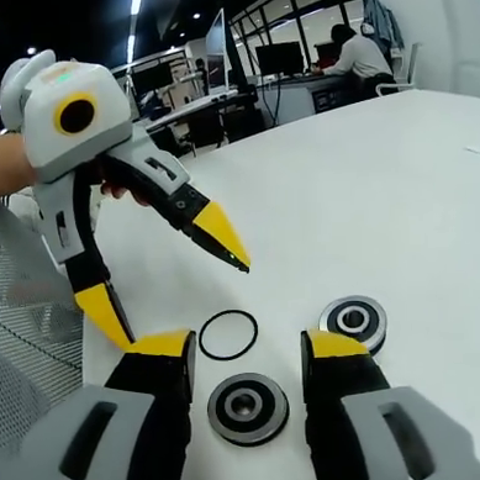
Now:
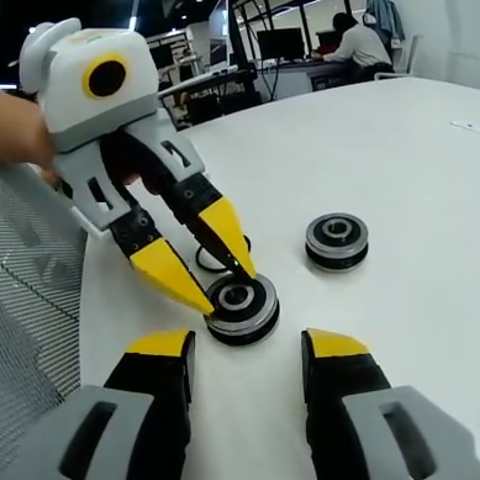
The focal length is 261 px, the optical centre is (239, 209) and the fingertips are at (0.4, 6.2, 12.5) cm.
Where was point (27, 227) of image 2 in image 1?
[21, 279]
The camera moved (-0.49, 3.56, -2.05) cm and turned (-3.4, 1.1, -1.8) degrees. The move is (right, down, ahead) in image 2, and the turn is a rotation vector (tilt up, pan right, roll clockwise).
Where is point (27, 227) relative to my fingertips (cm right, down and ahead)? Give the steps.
Match in image 1: (21, 279)
Lens distortion: too large to triangulate
Estimated depth ≈ 20.6 cm
Right of the camera ≈ -22.2 cm
Down from the camera ≈ 1.9 cm
From the fingertips = (right, down, depth) - fingertips = (-22.2, 1.9, 20.6) - (0.4, 6.2, 12.5) = (-22.6, -4.3, 8.1) cm
Is that point where the fingertips would close? no
